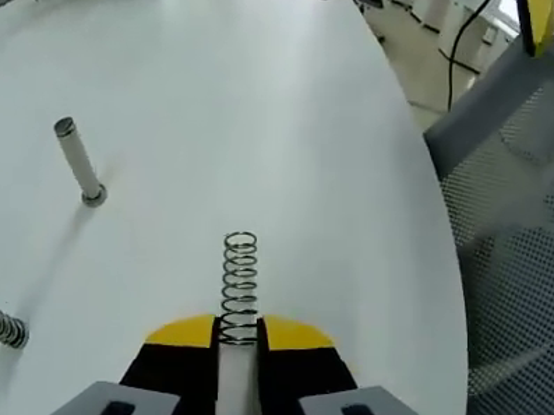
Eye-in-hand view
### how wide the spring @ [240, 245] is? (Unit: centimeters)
1.7

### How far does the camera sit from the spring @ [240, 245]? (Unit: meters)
0.157

